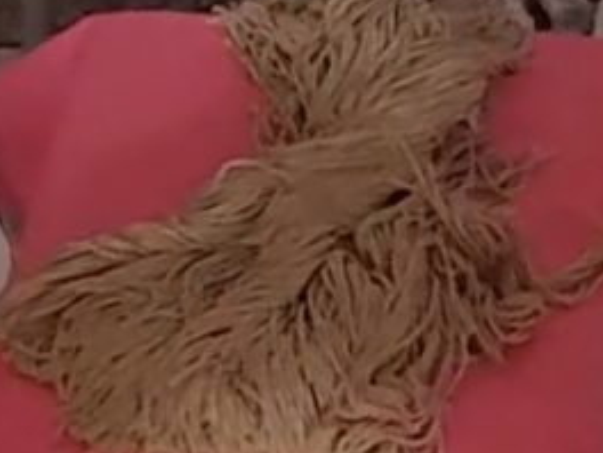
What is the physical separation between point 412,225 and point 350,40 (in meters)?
0.132

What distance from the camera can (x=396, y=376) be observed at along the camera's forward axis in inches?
18.24

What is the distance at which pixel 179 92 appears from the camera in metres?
0.674

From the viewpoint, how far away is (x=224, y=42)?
67.3 cm

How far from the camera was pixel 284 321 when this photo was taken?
482mm

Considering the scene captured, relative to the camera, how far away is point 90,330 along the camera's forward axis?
0.491 m

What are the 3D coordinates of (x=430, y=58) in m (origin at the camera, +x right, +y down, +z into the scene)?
(0.061, -0.080, 0.602)

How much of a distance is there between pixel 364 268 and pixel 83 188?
21.0cm

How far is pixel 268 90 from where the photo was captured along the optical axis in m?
0.658

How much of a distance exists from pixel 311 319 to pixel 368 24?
0.190 m

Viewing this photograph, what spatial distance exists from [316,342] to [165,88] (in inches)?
9.75

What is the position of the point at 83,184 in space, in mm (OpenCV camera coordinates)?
(-110, -21, 645)

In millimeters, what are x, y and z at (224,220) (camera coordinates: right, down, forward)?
(-30, -2, 505)

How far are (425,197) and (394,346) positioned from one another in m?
0.103

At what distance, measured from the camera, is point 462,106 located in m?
0.583

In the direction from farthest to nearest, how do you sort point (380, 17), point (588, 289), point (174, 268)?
point (380, 17), point (588, 289), point (174, 268)

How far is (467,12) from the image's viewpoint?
0.684m

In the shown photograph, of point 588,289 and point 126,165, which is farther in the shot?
point 126,165

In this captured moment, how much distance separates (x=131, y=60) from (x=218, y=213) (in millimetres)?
203

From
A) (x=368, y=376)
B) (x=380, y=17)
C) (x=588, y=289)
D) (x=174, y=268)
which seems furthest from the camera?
(x=380, y=17)

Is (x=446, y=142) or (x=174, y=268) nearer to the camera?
(x=174, y=268)

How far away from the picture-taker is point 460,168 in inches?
23.49

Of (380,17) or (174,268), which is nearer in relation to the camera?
(174,268)
